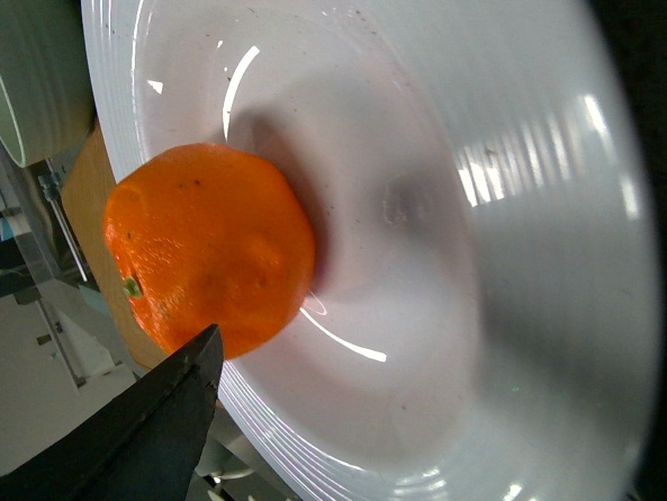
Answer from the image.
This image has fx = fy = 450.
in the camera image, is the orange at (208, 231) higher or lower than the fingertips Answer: Higher.
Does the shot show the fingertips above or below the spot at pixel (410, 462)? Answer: Above.
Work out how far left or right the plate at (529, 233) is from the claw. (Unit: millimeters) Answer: 20 millimeters right.
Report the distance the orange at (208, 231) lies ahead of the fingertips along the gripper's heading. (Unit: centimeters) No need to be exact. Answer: About 4 centimeters.
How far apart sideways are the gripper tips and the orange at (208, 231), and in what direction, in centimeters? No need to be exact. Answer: 5 centimeters left.
